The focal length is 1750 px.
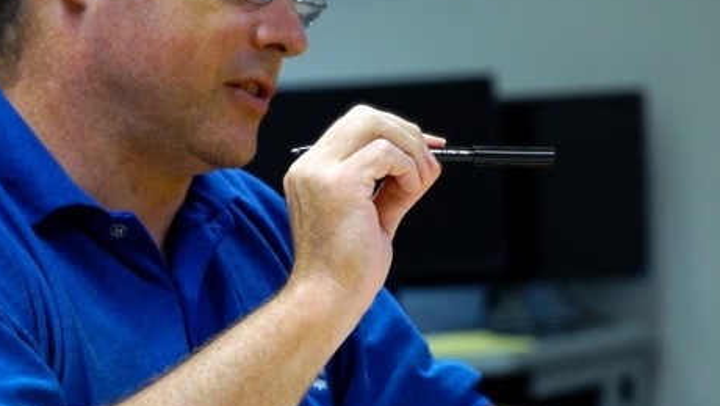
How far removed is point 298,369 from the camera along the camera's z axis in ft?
4.02

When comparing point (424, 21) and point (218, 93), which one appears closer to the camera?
point (218, 93)

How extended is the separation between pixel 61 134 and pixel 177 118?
0.10 metres

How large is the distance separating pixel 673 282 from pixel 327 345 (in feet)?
9.34

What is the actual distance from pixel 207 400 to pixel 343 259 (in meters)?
0.17

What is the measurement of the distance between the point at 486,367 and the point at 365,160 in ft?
7.04

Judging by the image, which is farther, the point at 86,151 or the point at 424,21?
the point at 424,21

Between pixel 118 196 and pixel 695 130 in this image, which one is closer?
pixel 118 196

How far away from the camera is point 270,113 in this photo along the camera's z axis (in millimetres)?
3580

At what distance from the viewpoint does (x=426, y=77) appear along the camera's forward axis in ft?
12.8

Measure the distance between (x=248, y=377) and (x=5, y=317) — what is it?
20cm

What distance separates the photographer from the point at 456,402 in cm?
165

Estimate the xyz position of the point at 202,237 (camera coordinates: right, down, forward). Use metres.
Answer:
(-0.14, 0.03, 1.55)

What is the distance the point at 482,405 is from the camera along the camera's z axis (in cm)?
167

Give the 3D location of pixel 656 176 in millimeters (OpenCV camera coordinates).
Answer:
(681, -61, 4003)

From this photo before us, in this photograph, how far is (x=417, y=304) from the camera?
423cm

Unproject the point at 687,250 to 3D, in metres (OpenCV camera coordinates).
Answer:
(0.75, 0.11, 3.98)

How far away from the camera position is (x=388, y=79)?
415 centimetres

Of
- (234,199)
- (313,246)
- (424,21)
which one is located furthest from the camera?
(424,21)

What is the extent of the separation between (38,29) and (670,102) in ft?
8.71

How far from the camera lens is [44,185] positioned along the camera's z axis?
141 centimetres

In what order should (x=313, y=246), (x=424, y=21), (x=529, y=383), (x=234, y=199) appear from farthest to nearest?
(x=424, y=21), (x=529, y=383), (x=234, y=199), (x=313, y=246)

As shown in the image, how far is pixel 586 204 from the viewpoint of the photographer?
3.88m
